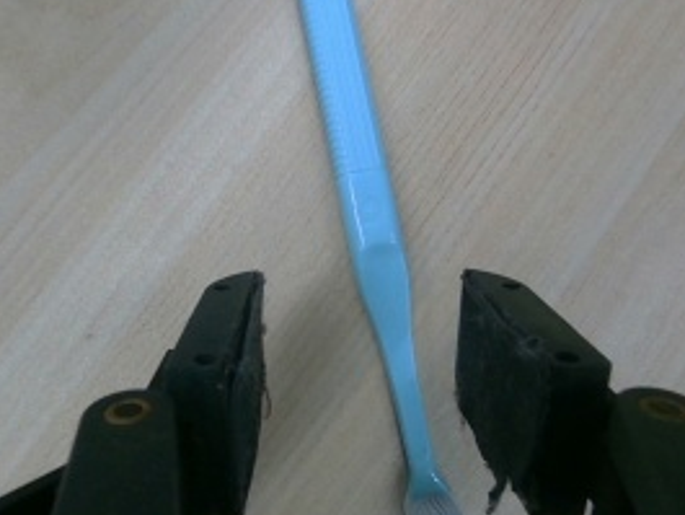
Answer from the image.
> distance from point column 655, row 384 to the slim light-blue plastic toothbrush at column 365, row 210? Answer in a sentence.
My estimate is 8.3cm.
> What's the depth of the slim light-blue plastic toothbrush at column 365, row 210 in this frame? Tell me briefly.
Somewhere near 13.1cm.
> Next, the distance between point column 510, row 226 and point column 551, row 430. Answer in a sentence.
It's about 7.7cm.
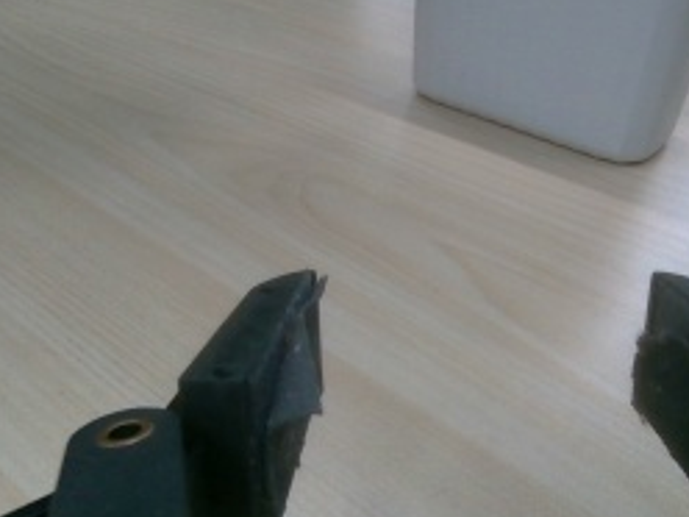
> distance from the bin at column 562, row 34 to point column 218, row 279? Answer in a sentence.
My estimate is 18.8cm.
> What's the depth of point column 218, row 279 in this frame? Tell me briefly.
Somewhere near 21.6cm.
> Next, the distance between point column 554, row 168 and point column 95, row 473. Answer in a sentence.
It's about 26.3cm.
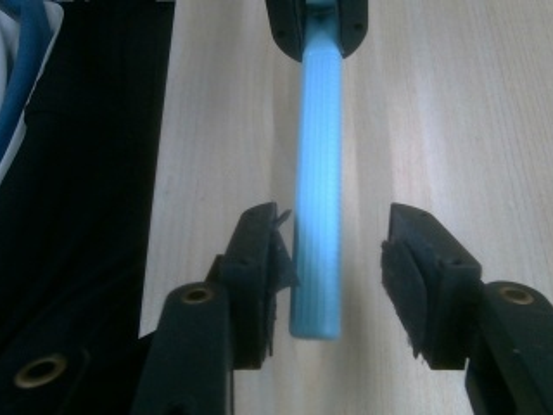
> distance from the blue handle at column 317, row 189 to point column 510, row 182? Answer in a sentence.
My estimate is 8.6cm.
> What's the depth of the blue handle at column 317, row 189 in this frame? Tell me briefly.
Somewhere near 10.7cm.
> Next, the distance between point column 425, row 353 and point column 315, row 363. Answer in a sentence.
It's about 6.4cm.
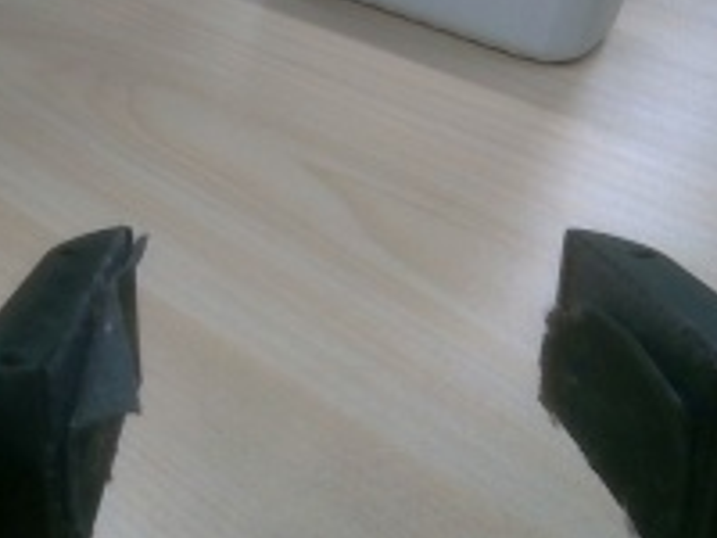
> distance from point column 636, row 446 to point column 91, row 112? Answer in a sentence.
My estimate is 19.9cm.
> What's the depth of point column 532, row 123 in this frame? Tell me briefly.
Somewhere near 26.6cm.
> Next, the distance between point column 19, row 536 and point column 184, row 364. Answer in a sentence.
It's about 10.1cm.
